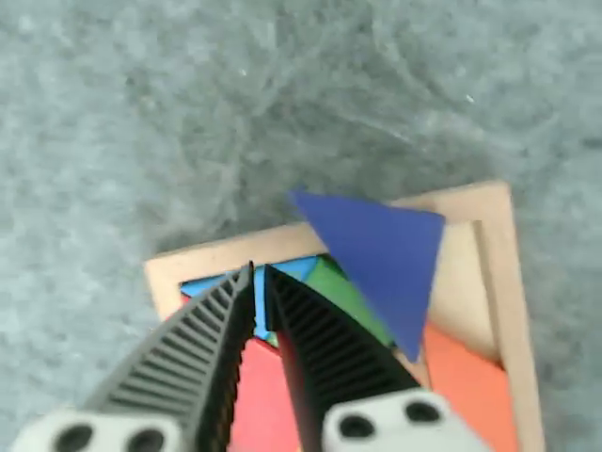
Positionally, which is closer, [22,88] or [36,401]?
[22,88]

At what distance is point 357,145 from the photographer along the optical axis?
0.473 feet

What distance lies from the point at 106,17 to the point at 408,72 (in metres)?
0.101

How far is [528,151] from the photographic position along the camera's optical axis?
0.468 feet

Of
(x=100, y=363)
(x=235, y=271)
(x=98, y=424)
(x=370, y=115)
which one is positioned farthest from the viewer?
(x=100, y=363)

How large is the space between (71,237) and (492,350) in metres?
0.156

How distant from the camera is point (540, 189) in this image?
0.145 m

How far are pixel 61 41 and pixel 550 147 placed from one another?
0.167 metres

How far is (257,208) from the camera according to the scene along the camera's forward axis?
15.0cm

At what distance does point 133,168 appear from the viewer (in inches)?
5.88

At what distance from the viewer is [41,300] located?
161mm

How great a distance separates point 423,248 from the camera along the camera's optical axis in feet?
0.437

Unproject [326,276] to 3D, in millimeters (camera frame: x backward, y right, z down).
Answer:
(-145, 9, 17)

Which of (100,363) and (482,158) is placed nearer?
(482,158)

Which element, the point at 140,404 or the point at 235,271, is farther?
the point at 235,271

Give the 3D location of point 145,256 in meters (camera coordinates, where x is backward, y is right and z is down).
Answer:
(-0.155, -0.056, 0.011)

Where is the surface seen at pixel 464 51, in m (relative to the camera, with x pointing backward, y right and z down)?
(-0.137, 0.053, -0.056)

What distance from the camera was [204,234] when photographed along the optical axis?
6.00 inches

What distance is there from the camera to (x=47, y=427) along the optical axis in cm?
6.9

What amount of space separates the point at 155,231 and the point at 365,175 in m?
0.077

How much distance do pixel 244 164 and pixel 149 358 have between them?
0.253ft

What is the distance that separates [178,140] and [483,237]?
0.108 meters

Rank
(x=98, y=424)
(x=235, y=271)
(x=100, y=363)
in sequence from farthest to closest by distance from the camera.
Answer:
(x=100, y=363), (x=235, y=271), (x=98, y=424)
